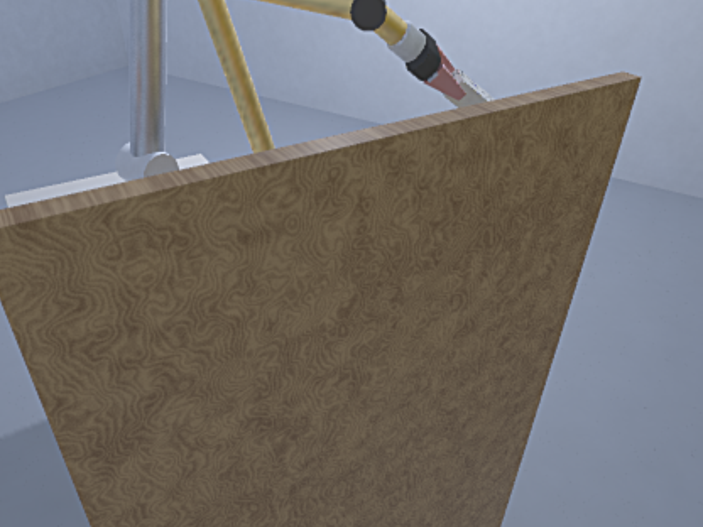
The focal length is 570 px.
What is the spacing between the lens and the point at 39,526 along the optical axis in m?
1.401

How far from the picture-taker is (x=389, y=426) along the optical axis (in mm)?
587

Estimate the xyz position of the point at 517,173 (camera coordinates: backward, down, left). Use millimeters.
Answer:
(-497, -79, -145)

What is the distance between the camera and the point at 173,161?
123.2cm

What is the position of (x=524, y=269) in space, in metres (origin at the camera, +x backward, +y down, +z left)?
(-0.583, 0.006, -0.176)

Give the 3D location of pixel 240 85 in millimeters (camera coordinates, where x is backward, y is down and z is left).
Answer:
(-1072, -336, 209)

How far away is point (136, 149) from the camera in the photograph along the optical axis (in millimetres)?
1195

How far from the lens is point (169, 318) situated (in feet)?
1.199

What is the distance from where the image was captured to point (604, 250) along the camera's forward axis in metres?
2.523

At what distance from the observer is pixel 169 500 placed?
45.3 cm

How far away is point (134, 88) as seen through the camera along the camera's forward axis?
1.145 metres

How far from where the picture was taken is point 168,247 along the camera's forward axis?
339mm
